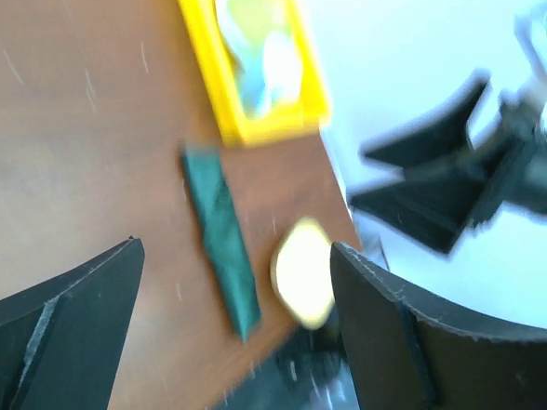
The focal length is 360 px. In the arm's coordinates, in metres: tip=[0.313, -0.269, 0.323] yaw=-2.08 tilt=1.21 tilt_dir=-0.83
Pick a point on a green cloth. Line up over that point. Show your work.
Green cloth: at (221, 231)
Going straight down, the gripper lands at: (47, 268)
Error right in the image: about 0.216 m
Error up in the image: about 0.059 m
Image right, in the arm's axes = (cos(yaw), sin(yaw)) = (cos(-2.08), sin(-2.08)) = (-0.487, -0.873)
Image up, in the arm's axes = (-sin(yaw), cos(yaw)) = (0.873, -0.487)
Move = error right * image right + error up * image up = 0.216 * (-0.487, -0.873) + 0.059 * (0.873, -0.487) = (-0.054, -0.217) m
Target = tip + move = (0.313, -0.269) + (-0.054, -0.217) = (0.259, -0.486) m
Distance to move = sqrt((-0.054)^2 + (-0.217)^2) = 0.224 m
Lined up before moving (within 0.02 m)? 0.224 >= 0.02, so no
